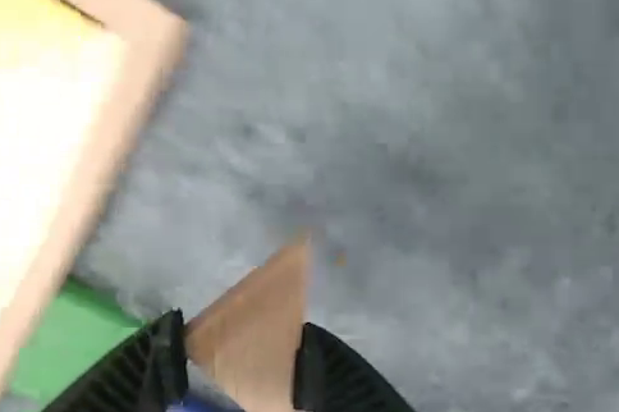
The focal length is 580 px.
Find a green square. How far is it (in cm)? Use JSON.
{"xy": [72, 337], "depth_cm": 15.3}
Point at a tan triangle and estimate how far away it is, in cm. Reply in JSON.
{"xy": [256, 324], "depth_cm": 11.7}
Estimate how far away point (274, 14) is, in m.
0.130
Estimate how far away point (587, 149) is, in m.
0.142
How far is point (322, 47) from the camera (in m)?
0.133
